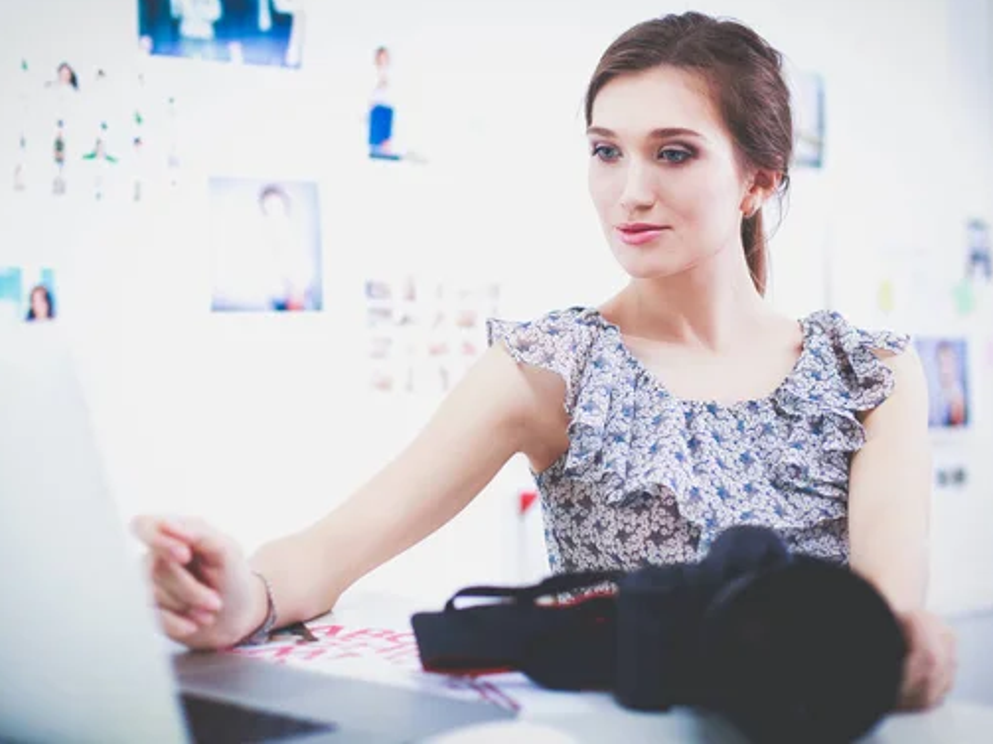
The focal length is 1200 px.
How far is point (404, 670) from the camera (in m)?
0.836
